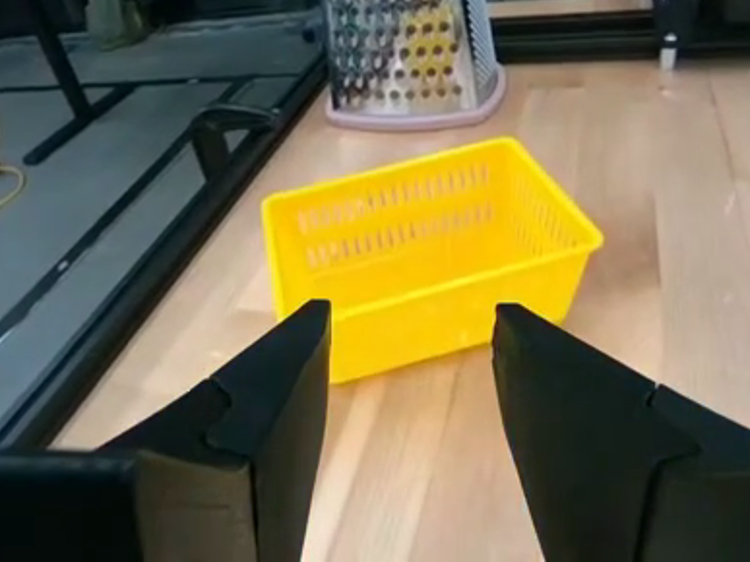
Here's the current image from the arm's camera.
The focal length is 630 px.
How big is the gap between the gripper tips and the yellow basket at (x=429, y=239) in centimeters? Tell me briefly.
=> About 27.8 cm straight-line.
